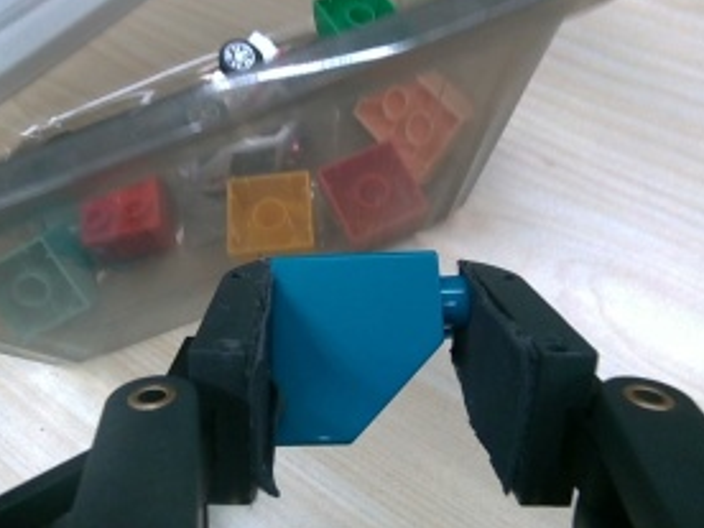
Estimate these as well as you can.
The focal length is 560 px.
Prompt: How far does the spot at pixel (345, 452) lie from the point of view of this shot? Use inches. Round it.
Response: Somewhere near 8 in.

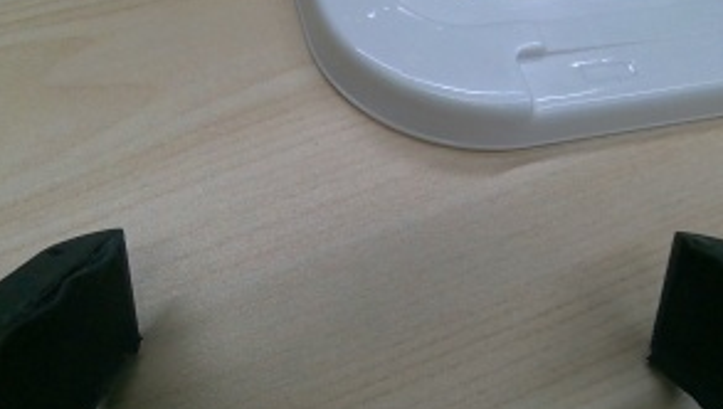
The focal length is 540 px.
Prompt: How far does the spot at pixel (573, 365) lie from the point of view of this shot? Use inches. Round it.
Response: Somewhere near 4 in.

